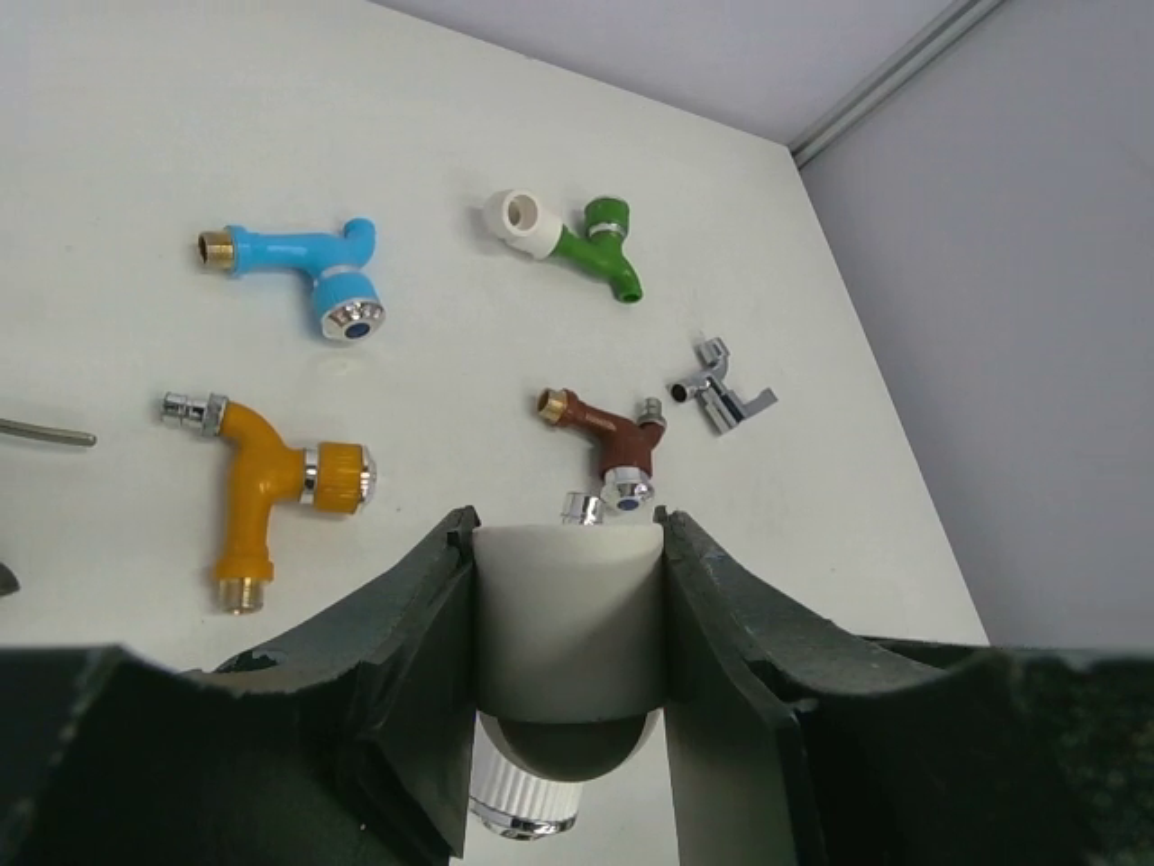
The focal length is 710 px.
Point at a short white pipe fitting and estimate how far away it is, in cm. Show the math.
Position in the image: (518, 221)
Endpoints: (491, 198), (556, 244)
Span in the image = sqrt((556 - 491)^2 + (244 - 198)^2) = 80 px
True span: about 5.8 cm
Depth = focal length * true span / span in the image = 710 * 5.8 / 80 = 51.5 cm
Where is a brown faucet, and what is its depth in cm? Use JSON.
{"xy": [626, 441], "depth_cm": 50.1}
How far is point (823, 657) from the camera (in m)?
0.073
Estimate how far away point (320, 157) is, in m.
0.474
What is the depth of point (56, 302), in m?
0.348
